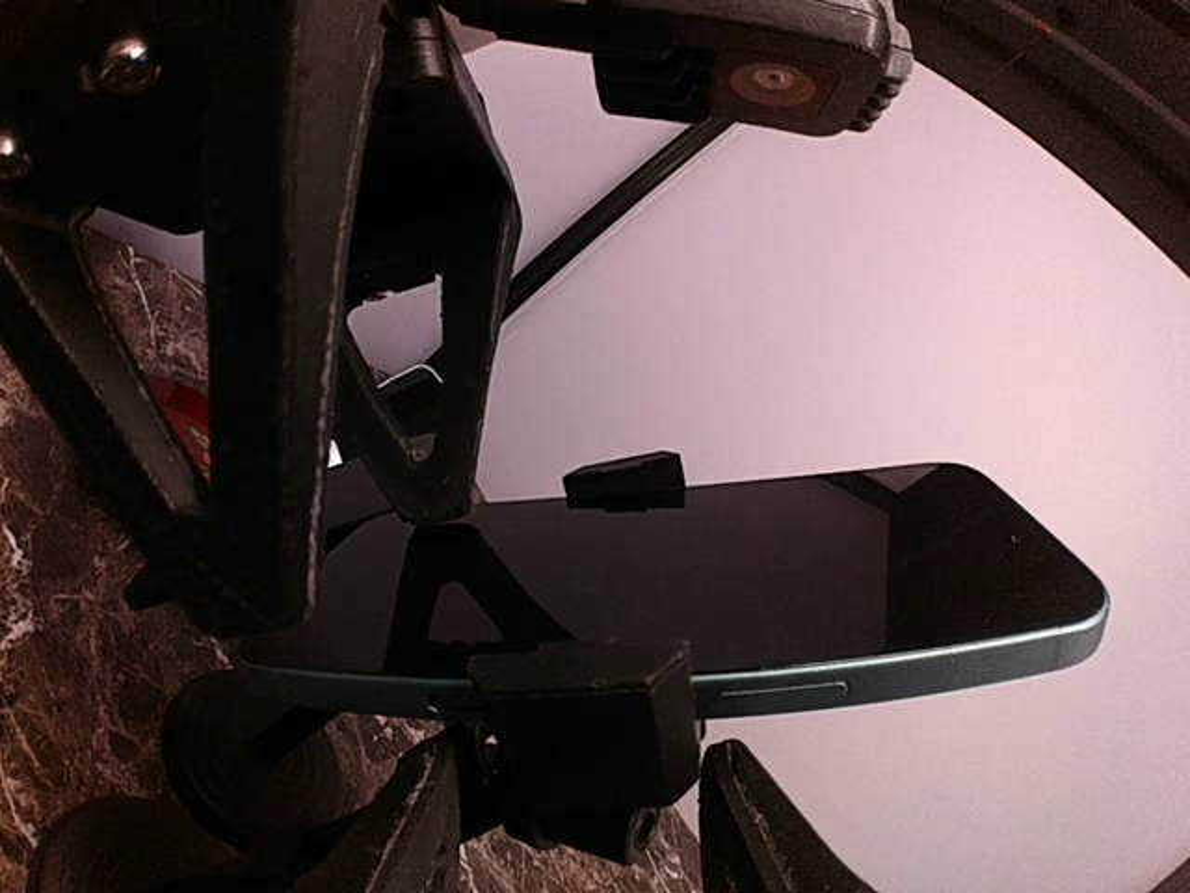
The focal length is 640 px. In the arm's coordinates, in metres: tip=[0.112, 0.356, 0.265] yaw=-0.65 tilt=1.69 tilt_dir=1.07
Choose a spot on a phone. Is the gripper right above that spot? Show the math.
Phone: pixel (858, 586)
Spot straight below the gripper: (580, 771)
Error right in the picture ~ 0.005 m
Error up in the picture ~ 0.004 m
Picture right, in the arm's axes = (cos(yaw), sin(yaw)) = (cos(-0.65), sin(-0.65)) = (0.796, -0.605)
Picture up, in the arm's axes = (-sin(yaw), cos(yaw)) = (0.605, 0.796)
Move = error right * picture right + error up * picture up = 0.005 * (0.796, -0.605) + 0.004 * (0.605, 0.796) = (0.006, 0.000) m
Target = tip + move = (0.112, 0.356) + (0.006, 0.000) = (0.118, 0.356) m
Distance to move = sqrt(0.006**2 + 0.000**2) = 0.006 m
Lined up (within 0.02 m)? 0.006 < 0.02, so yes
